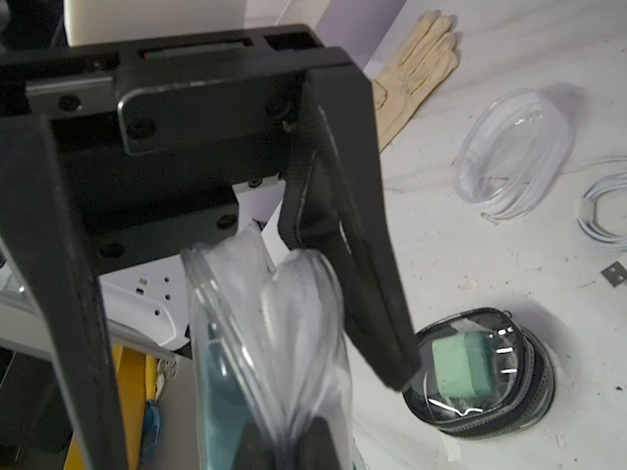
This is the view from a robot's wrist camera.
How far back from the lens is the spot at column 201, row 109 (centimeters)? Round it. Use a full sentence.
From the viewpoint of this photo, the spot at column 201, row 109 is 12 cm away.

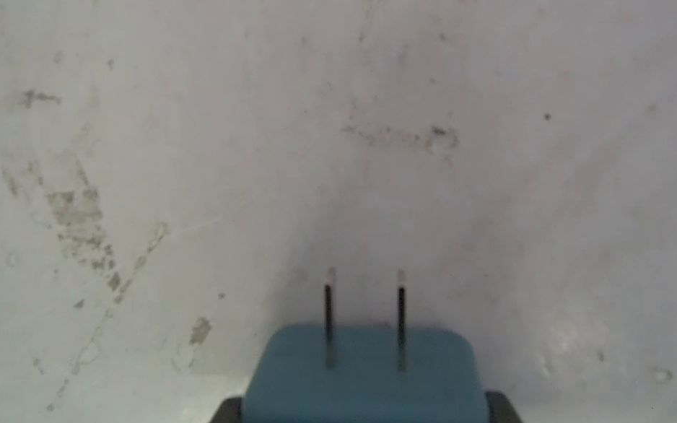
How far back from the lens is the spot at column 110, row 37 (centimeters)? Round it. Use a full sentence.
From the viewpoint of this photo, the spot at column 110, row 37 is 10 cm away.

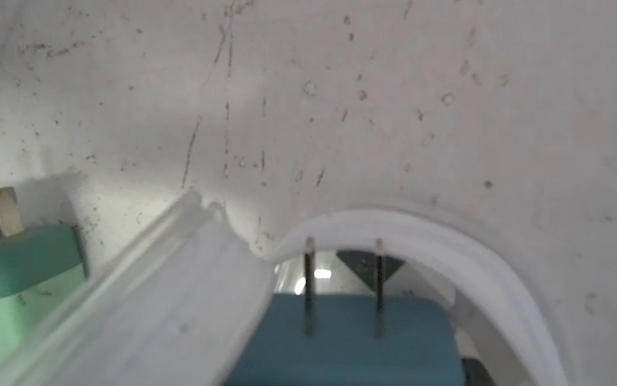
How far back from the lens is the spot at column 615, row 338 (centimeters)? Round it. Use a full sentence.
From the viewpoint of this photo, the spot at column 615, row 338 is 10 cm away.

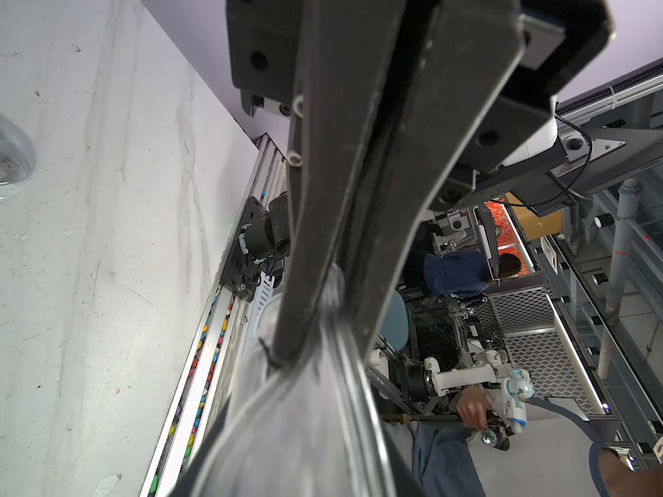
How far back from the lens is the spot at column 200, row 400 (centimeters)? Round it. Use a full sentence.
From the viewpoint of this photo, the spot at column 200, row 400 is 35 cm away.

